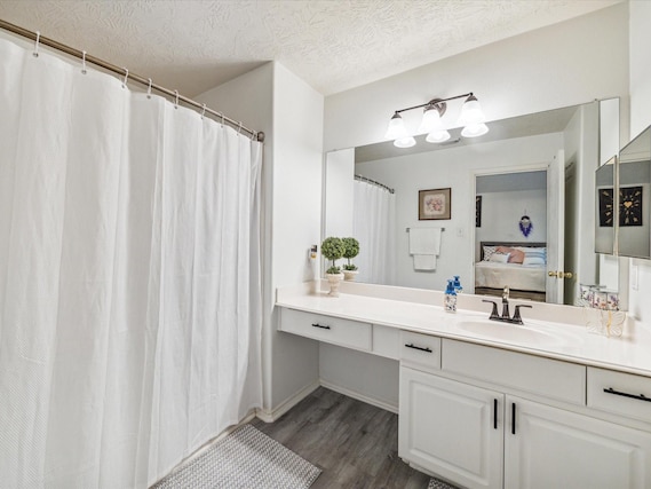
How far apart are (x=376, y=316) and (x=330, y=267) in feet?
2.52

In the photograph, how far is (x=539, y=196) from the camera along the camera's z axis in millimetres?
1692

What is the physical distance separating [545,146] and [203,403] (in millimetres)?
2381

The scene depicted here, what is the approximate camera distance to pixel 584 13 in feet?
5.07

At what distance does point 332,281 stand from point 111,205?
1.41 metres

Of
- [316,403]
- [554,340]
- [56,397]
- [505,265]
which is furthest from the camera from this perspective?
[316,403]

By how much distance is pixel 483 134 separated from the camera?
182 centimetres

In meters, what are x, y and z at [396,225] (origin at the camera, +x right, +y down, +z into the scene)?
(0.52, -0.14, 2.18)

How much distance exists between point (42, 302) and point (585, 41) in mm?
2705

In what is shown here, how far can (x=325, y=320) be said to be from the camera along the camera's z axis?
1731mm

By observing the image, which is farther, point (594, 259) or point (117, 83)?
point (594, 259)

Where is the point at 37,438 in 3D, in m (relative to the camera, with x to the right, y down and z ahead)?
(-1.01, 0.68, 0.96)

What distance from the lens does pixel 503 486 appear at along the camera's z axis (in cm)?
126

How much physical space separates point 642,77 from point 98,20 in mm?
2639

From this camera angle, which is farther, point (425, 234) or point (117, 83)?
point (425, 234)

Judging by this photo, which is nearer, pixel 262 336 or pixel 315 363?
pixel 262 336

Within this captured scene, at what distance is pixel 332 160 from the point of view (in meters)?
2.35

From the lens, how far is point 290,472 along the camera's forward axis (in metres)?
1.49

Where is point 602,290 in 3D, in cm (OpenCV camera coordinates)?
(134, 22, 148)

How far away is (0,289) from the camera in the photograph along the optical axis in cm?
91

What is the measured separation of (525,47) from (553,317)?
4.94 feet

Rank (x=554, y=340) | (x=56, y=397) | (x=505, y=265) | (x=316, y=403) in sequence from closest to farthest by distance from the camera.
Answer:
(x=56, y=397), (x=554, y=340), (x=505, y=265), (x=316, y=403)

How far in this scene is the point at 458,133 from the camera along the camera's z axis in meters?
1.90
